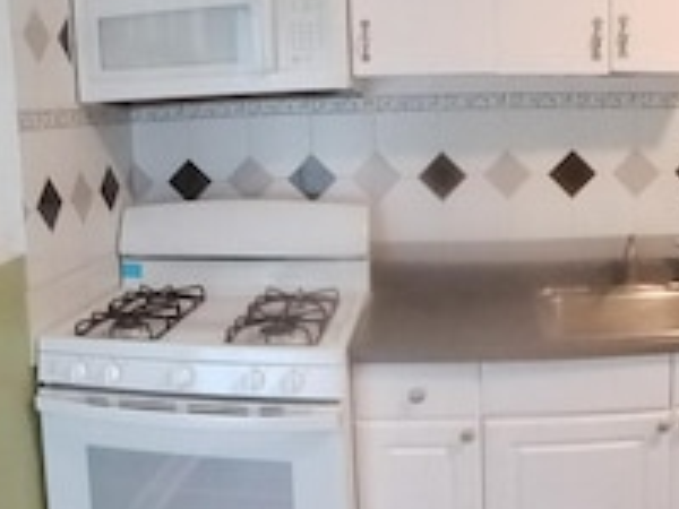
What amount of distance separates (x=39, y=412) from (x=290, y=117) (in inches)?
42.4

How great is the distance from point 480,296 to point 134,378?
96 centimetres

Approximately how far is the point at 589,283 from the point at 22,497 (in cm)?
167

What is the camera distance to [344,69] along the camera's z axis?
210cm

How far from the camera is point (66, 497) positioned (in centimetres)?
220

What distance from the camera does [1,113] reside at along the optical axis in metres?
2.10

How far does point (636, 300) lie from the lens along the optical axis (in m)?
2.44

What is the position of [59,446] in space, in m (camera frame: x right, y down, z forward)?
(-0.68, 0.46, 2.17)

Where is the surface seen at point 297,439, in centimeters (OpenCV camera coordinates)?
(-8, 42, 195)

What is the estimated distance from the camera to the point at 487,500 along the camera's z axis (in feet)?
6.68

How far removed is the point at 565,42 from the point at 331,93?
700mm

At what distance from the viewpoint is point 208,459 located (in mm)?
2024

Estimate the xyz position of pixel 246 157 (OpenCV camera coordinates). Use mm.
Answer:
(-276, -315, 2595)

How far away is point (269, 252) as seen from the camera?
95.5 inches

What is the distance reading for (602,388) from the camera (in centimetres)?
197

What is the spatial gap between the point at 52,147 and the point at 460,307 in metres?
1.18

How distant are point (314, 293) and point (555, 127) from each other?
913 millimetres

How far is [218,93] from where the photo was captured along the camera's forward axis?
2220 millimetres
